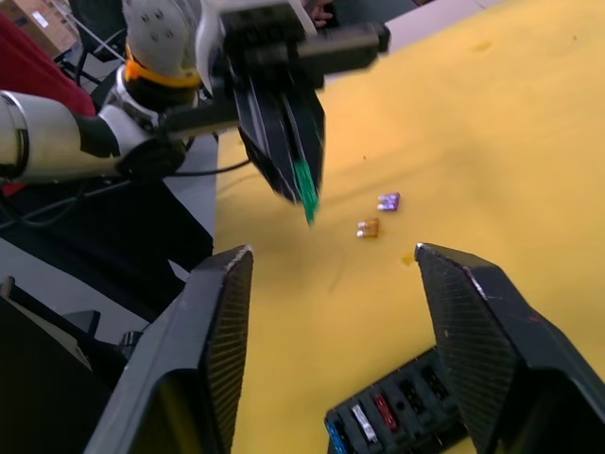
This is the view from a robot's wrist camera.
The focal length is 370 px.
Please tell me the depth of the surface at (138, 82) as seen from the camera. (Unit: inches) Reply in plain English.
I'd estimate 11.3 inches.
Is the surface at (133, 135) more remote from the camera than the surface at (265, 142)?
Yes
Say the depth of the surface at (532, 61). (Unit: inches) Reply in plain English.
Roughly 14.3 inches from the viewpoint.
